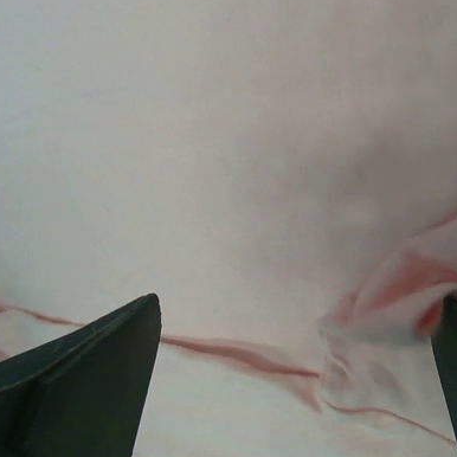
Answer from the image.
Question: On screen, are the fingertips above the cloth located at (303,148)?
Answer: no

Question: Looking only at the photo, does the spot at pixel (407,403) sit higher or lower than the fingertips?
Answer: lower

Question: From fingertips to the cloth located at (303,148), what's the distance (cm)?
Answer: 5.6

